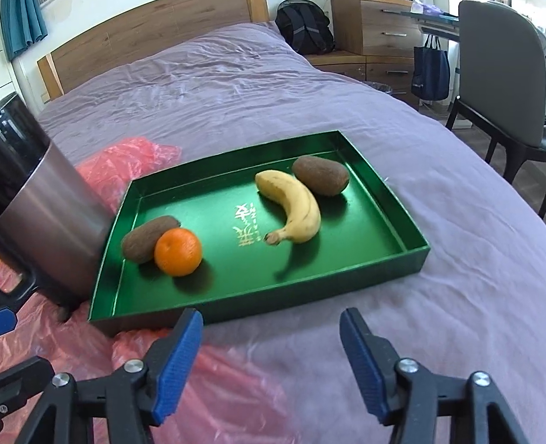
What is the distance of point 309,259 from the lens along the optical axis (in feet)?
0.772

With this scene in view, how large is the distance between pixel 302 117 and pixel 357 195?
218mm

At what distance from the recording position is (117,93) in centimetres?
99.7

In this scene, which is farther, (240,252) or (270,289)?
(240,252)

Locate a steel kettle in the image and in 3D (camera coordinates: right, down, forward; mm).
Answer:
[43, 220], at (-215, -6, 185)

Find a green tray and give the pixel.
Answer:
(366, 273)

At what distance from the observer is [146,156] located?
36.8 cm

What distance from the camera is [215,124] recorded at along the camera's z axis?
47.2 cm

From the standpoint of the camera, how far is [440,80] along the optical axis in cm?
119.6

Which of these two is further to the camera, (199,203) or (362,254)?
(199,203)

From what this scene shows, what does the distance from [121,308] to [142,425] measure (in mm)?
212

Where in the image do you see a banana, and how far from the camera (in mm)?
(294, 205), 247 mm

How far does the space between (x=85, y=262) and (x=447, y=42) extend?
193.4 cm

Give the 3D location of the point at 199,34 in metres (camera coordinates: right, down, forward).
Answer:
(-0.439, -1.158, 1.313)

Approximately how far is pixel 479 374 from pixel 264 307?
15.8 cm

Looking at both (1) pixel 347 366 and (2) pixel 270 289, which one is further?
(2) pixel 270 289

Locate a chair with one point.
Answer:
[506,76]

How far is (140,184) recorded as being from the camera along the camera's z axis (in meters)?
0.340

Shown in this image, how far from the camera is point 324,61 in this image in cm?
132.0

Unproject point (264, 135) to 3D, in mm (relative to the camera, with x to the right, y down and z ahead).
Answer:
(-13, -134, 403)

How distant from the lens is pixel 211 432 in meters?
0.124
